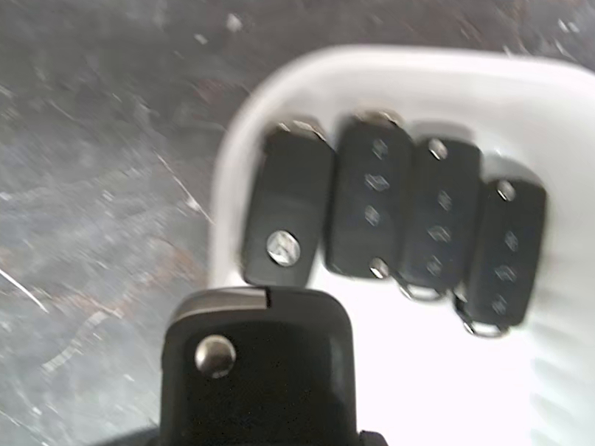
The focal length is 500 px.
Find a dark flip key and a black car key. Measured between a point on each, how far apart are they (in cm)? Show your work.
Dark flip key: pixel (492, 298), depth ≈ 21.9 cm
Black car key: pixel (256, 357), depth ≈ 7.9 cm
Difference in the image plane ≈ 10.5 cm
Depth difference = 21.9 - 7.9 = 14.0 cm
Total distance = √(difference in the image plane² + depth difference²) = √(10.5² + 14.0²) = 17.5 cm
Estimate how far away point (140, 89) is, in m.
0.217
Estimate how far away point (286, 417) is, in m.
0.080
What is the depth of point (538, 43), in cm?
24.1
